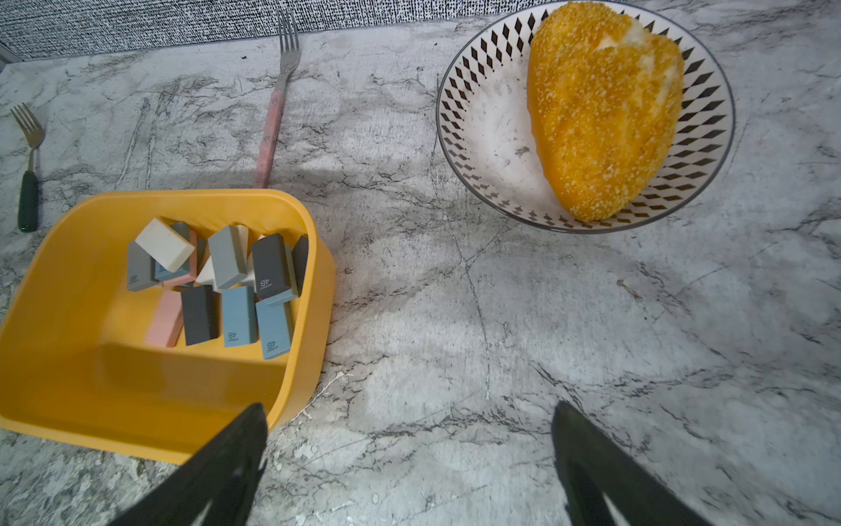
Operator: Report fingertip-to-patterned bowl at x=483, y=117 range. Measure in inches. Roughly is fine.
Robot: 10
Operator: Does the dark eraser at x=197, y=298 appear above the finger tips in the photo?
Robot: yes
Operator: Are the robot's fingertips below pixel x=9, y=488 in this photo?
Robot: no
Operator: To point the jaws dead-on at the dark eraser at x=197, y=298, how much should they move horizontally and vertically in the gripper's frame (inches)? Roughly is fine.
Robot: left: 7, down: 2
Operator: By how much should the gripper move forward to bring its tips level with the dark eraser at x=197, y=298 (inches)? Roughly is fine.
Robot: 6
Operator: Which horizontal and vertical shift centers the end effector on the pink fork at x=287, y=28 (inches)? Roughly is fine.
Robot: left: 6, up: 6
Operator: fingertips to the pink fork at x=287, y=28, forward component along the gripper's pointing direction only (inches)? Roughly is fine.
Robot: 15
